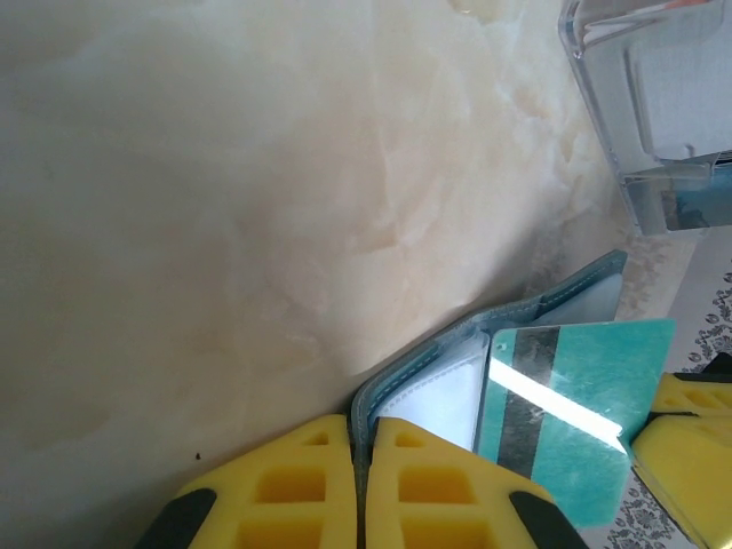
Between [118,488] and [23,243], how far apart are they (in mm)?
37

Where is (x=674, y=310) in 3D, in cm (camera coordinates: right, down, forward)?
(45.0, 4.6, 63.5)

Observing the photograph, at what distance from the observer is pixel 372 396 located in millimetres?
96

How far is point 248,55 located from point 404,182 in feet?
0.13

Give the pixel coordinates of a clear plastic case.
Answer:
(652, 103)

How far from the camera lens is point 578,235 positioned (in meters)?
0.18

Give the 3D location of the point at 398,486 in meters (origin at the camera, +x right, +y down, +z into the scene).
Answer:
(0.006, 0.031, 0.067)

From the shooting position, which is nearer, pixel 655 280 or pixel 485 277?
pixel 485 277

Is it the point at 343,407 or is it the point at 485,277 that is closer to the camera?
the point at 343,407

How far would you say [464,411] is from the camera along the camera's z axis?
125 mm

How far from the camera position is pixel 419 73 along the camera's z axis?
3.07 inches

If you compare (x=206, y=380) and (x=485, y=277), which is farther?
(x=485, y=277)

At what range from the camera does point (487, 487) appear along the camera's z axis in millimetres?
64

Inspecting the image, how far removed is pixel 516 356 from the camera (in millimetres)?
123

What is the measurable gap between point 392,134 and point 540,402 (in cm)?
9.3

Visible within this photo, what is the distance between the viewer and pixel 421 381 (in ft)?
0.35

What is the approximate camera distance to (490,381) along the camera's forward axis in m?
0.12

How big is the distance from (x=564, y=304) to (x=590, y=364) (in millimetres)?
25
